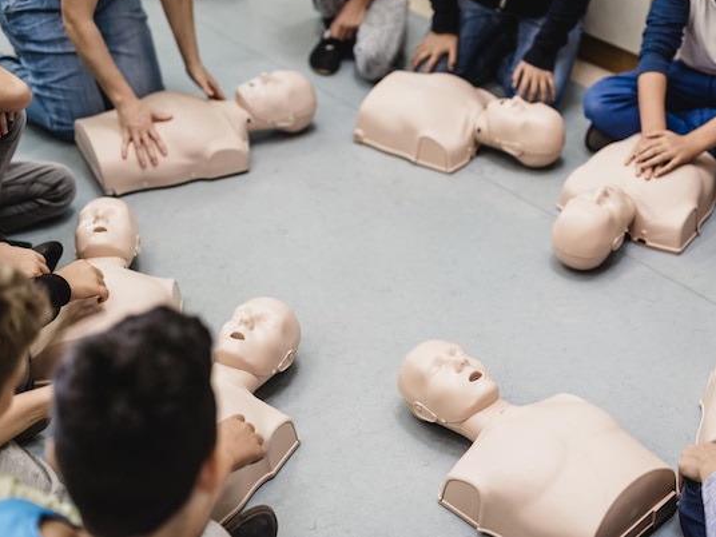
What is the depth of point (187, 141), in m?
1.822
